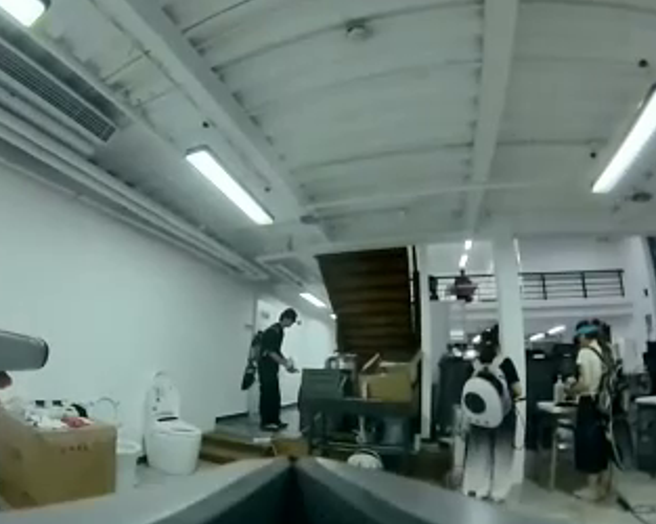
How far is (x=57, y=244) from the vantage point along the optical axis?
2.165 metres

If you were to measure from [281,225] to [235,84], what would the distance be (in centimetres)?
207.5

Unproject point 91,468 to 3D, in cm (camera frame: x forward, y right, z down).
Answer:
(142.6, -151.0, 129.3)

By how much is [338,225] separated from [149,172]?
7.328 feet

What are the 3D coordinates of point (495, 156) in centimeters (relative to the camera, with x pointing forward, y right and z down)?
(257.2, 145.3, -93.7)

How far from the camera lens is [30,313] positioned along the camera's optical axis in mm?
1851

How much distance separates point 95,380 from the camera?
2294 millimetres

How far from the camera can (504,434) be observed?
218.2cm

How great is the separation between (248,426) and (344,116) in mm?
3962

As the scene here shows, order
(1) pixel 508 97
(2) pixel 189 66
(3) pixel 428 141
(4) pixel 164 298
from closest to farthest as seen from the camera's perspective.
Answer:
(2) pixel 189 66, (1) pixel 508 97, (3) pixel 428 141, (4) pixel 164 298

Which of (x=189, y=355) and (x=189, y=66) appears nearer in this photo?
(x=189, y=66)

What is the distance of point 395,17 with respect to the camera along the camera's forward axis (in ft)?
5.015

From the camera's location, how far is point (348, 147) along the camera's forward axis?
2.618m

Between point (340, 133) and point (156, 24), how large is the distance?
4.926 feet

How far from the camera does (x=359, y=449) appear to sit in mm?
2789

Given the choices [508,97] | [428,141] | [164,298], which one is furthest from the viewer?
[164,298]

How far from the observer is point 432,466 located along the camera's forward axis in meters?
2.774

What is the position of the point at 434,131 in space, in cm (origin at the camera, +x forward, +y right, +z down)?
(237.1, 83.5, -102.9)

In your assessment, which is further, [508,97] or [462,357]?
[462,357]

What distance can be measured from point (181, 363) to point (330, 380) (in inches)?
71.87

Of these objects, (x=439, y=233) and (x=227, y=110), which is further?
(x=439, y=233)

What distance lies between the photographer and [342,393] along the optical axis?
3536mm

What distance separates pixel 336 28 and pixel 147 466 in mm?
3923
